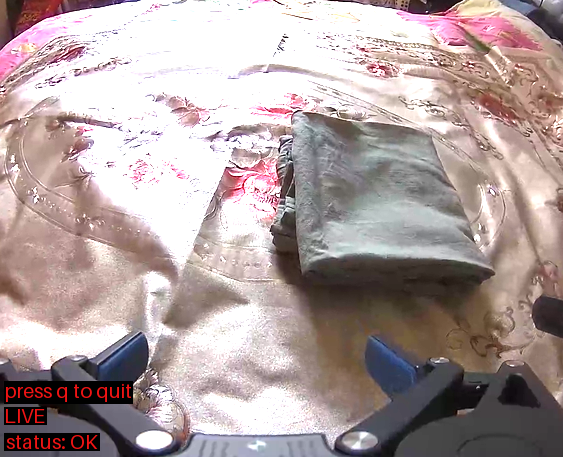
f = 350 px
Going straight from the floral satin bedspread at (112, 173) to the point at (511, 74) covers 35.1 inches.
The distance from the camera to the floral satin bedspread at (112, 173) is 14.2 inches.
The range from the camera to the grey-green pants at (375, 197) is 13.6 inches.
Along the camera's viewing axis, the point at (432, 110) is 22.1 inches out.
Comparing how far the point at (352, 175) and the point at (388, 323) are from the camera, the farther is the point at (352, 175).
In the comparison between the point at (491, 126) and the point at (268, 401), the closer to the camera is the point at (268, 401).
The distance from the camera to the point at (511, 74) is 26.6 inches.
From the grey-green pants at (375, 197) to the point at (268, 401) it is 8.7 inches.
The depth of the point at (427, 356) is 10.4 inches.
